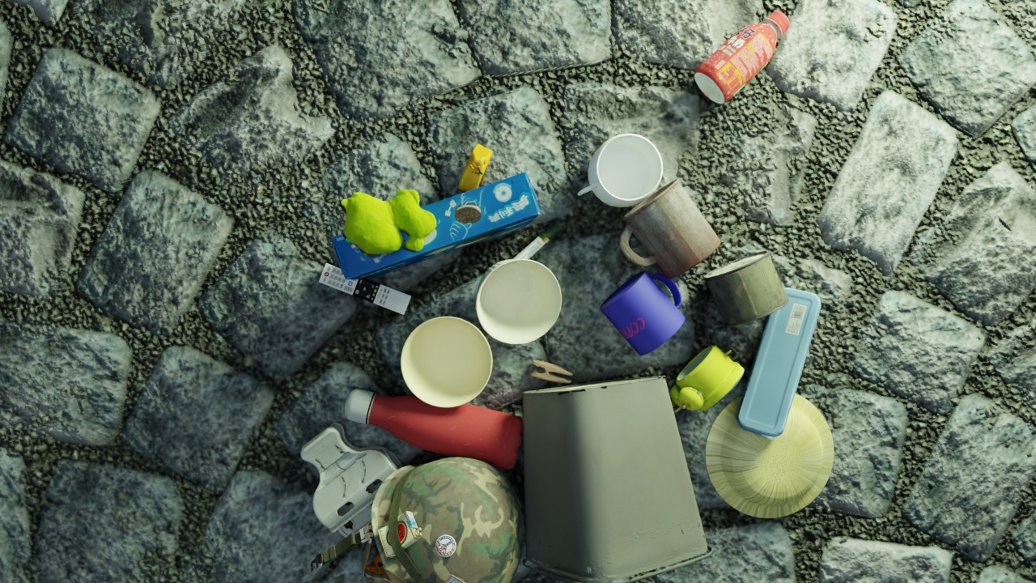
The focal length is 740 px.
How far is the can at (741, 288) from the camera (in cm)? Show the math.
Opposite edges: (714, 303), (779, 277)
True span ≈ 9.5 cm
Apparent span = √((779 - 714)² + (303 - 277)²) = 70 px
Depth = focal length × true span / apparent span = 740 × 9.5 / 70 = 100.4 cm
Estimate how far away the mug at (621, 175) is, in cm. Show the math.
Opposite edges: (587, 171), (663, 171)
True span ≈ 10.3 cm
Apparent span = 663 - 587 = 76 px
Depth = focal length × true span / apparent span = 740 × 10.3 / 76 = 100.3 cm
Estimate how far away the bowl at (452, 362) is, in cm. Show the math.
Opposite edges: (400, 362), (493, 362)
True span ≈ 12.4 cm
Apparent span = 493 - 400 = 93 px
Depth = focal length × true span / apparent span = 740 × 12.4 / 93 = 98.7 cm
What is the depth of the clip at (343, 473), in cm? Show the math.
Opposite edges: (380, 448), (333, 533)
True span ≈ 13.0 cm
Apparent span = √((380 - 333)² + (533 - 448)²) = 97 px
Depth = focal length × true span / apparent span = 740 × 13.0 / 97 = 99.2 cm
